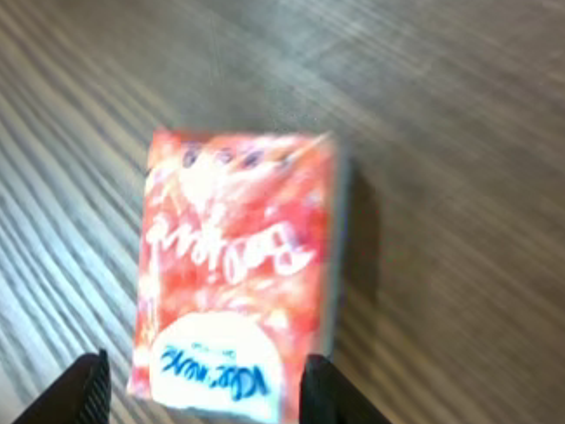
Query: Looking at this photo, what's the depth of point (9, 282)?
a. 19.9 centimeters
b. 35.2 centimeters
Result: a.
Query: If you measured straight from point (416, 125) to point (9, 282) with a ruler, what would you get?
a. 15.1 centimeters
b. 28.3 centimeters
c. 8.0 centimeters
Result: a.
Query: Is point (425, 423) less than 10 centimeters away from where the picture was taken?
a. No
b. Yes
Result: a.
